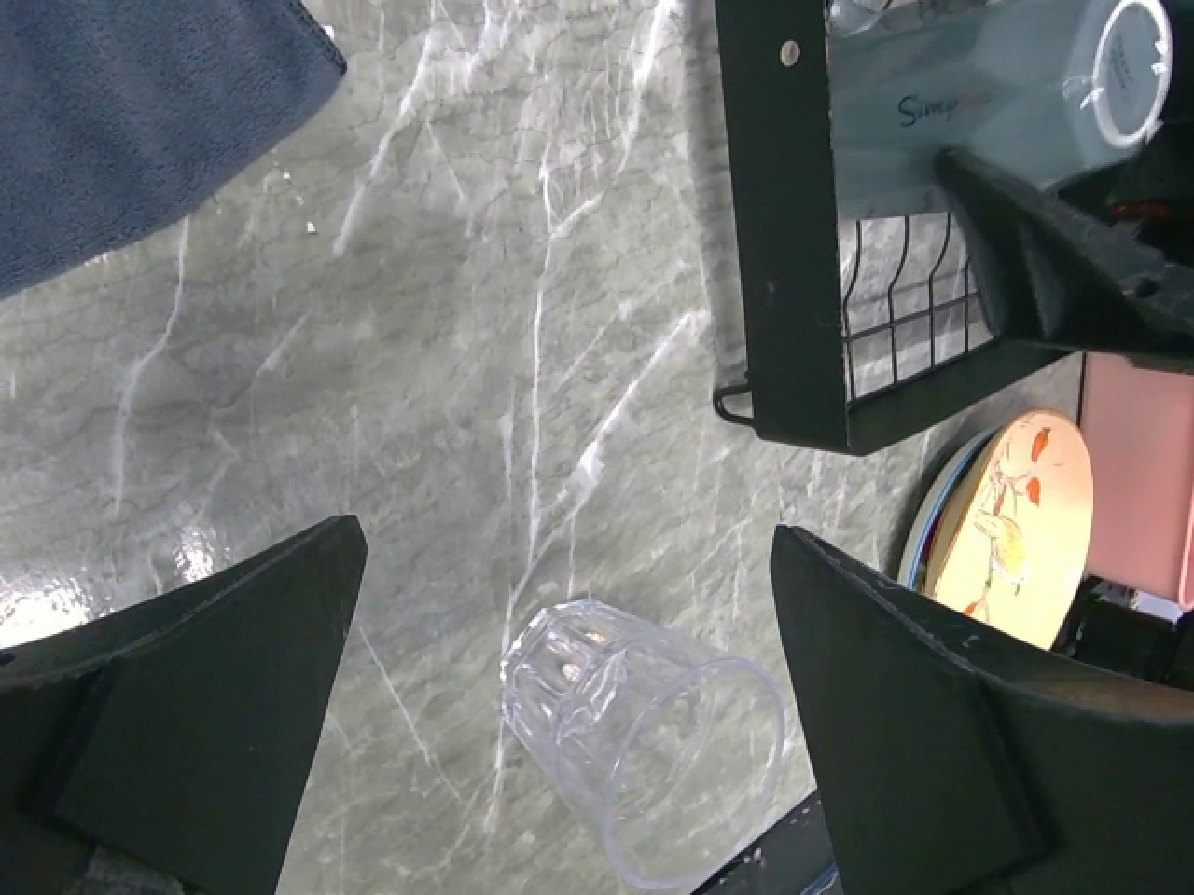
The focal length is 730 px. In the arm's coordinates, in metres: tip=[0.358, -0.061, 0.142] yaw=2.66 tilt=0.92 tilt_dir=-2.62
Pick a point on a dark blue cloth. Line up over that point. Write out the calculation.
Dark blue cloth: at (135, 101)
Going straight down, the gripper lands at: (367, 456)
Offset right in the image ≈ -0.064 m
Offset up in the image ≈ 0.104 m
Image right, in the arm's axes = (cos(yaw), sin(yaw)) = (cos(2.66), sin(2.66)) = (-0.886, 0.463)
Image up, in the arm's axes = (-sin(yaw), cos(yaw)) = (-0.463, -0.886)
Move = offset right * image right + offset up * image up = -0.064 * (-0.886, 0.463) + 0.104 * (-0.463, -0.886) = (0.009, -0.122) m
Goal = tip + move = (0.358, -0.061) + (0.009, -0.122) = (0.367, -0.183) m
Length of the move = sqrt(0.009^2 + (-0.122)^2) = 0.122 m
Lined up already (within 0.02 m)? 0.122 >= 0.02, so no
